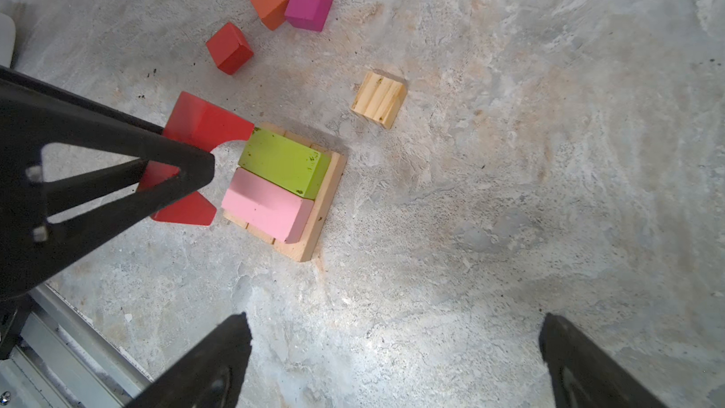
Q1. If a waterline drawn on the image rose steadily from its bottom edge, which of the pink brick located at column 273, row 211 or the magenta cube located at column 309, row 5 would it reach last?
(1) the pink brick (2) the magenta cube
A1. 2

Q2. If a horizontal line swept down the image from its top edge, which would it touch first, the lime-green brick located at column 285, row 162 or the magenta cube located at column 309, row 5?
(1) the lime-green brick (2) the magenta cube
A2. 2

